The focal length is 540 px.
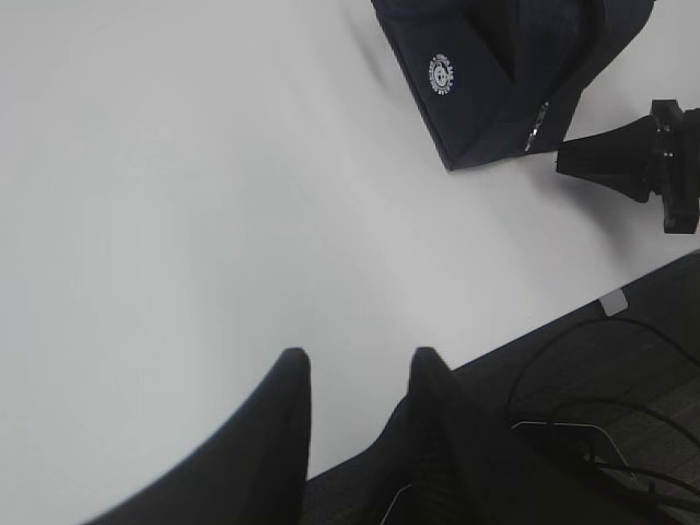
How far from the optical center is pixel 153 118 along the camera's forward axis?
537 mm

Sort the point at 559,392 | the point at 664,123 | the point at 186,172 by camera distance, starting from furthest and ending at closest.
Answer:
1. the point at 559,392
2. the point at 186,172
3. the point at 664,123

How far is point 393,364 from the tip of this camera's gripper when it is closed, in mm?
358

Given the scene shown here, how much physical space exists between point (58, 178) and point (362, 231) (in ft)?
0.95

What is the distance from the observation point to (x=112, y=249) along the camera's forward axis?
0.49 m

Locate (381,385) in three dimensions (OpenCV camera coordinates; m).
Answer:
(0.027, 0.121, 0.463)

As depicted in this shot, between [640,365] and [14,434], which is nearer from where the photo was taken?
[14,434]

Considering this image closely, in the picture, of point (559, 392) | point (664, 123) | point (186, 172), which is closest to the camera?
point (664, 123)

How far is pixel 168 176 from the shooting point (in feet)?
1.70

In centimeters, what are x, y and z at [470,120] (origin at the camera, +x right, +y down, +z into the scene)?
(10.5, -10.8, 47.0)

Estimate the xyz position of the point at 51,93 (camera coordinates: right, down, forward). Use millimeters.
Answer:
(-297, -150, 541)

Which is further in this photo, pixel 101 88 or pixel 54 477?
pixel 101 88

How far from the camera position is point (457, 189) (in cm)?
52.7

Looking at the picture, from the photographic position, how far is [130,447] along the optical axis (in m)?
0.44

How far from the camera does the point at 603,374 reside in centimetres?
118.4

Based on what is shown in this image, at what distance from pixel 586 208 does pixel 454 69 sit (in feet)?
0.63

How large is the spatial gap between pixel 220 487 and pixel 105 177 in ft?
1.65

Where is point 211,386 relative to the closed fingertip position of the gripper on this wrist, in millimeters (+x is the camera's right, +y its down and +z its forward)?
(-120, 85, 337)

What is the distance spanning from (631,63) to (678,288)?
2.845ft

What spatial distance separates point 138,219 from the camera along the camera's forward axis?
0.50 metres

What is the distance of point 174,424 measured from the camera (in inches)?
17.53

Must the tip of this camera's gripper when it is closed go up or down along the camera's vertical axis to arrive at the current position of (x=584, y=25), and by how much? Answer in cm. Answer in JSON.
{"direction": "up", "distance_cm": 18.7}

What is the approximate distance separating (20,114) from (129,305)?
0.23 m

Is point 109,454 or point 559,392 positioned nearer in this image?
point 109,454

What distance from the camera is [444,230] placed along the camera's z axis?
0.51 metres

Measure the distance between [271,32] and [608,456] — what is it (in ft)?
3.30

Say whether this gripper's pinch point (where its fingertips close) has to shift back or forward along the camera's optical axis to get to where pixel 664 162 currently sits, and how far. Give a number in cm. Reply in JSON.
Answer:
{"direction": "forward", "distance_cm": 26.5}
